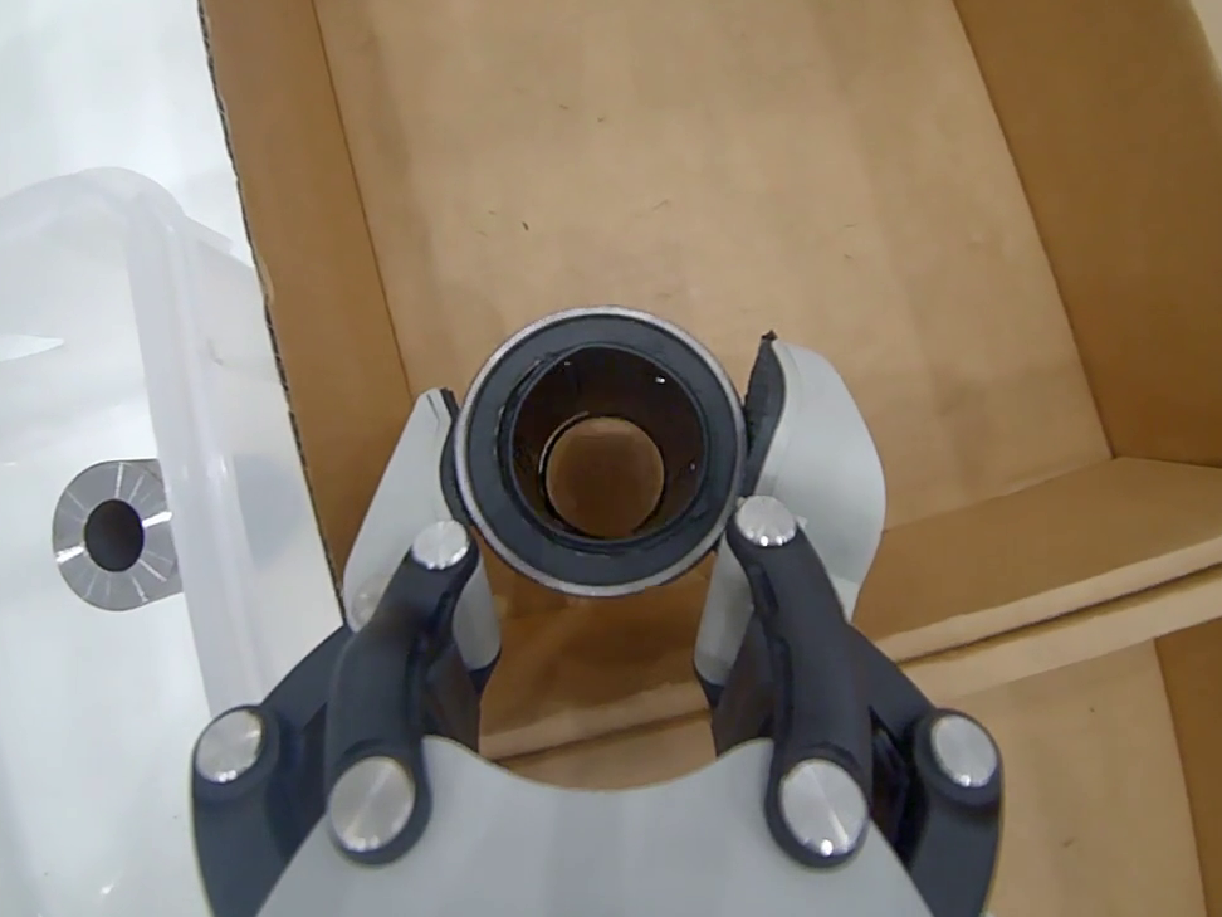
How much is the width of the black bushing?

52 mm.

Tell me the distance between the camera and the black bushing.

105 mm.

